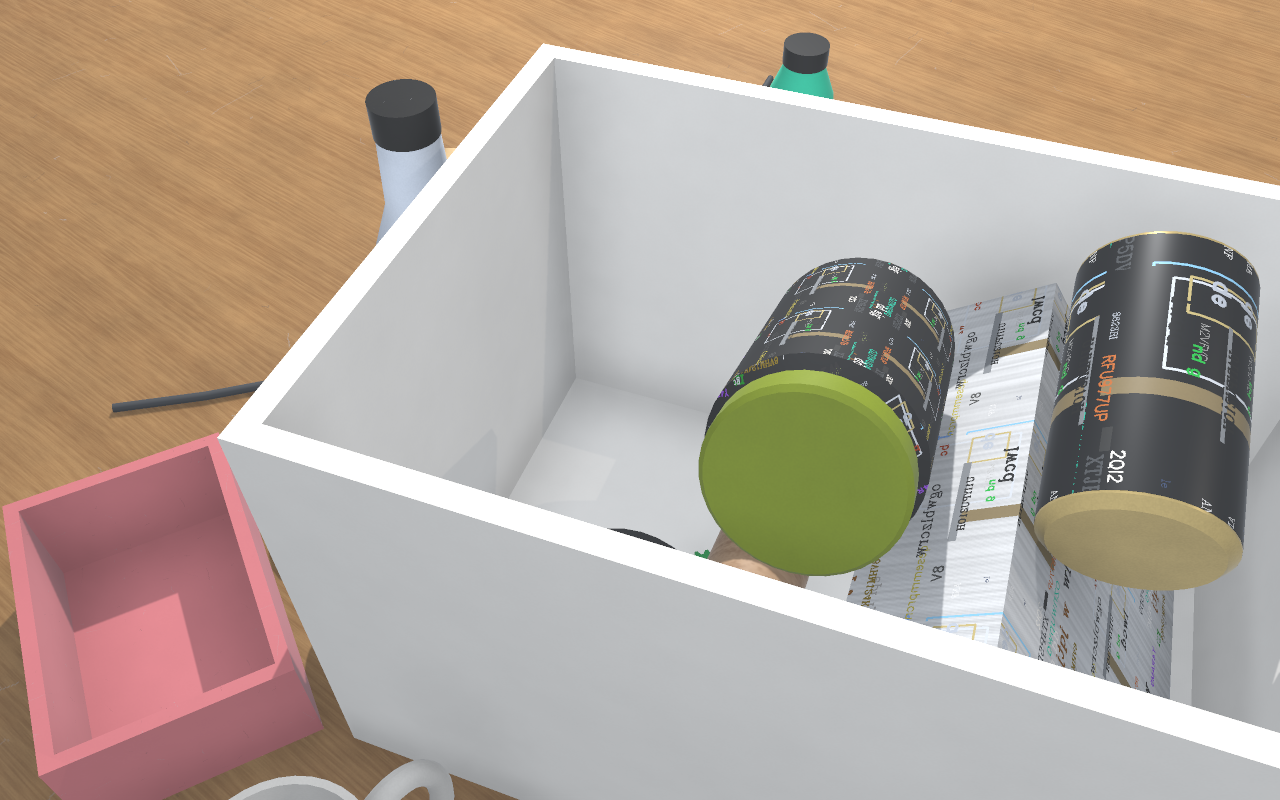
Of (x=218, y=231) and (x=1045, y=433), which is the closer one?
(x=1045, y=433)

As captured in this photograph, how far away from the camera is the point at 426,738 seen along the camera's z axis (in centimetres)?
47.4

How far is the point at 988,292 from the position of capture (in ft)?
1.664

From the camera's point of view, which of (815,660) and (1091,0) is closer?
(815,660)

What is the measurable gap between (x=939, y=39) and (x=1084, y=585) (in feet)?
2.130

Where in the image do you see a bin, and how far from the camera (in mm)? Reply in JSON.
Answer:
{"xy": [152, 629], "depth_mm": 544}

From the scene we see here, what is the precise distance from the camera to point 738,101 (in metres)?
0.481

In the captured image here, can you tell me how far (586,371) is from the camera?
65.3cm

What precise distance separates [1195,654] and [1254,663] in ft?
0.264

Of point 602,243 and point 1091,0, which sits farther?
point 1091,0

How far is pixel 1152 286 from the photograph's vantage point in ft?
1.279

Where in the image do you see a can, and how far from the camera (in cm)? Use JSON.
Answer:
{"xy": [1153, 414], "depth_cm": 36.1}

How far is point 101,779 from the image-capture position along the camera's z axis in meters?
0.457

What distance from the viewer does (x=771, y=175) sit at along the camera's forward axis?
50.3 centimetres

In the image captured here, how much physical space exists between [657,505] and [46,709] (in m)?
0.305

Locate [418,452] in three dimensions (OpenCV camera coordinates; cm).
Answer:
(-9.7, 2.3, 47.0)

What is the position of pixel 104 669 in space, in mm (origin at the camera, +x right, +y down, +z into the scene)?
(-264, 133, 529)

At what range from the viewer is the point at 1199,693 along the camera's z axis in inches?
19.99

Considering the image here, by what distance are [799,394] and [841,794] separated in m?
0.143
